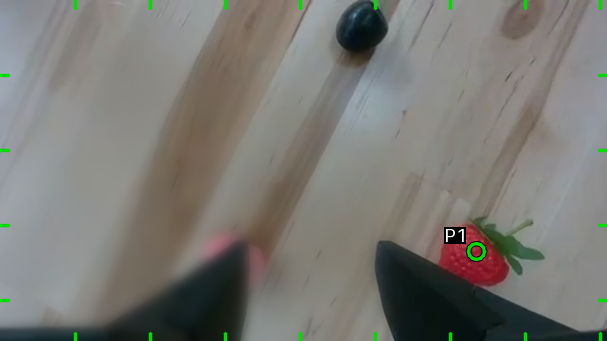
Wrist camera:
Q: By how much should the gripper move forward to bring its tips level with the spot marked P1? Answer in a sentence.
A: For the fingertips to be even with the spot marked P1, the arm must advance 53 mm.
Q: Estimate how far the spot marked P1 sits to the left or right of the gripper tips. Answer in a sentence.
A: Measured sideways from the fingers, the position of the spot marked P1 is 81 mm right.
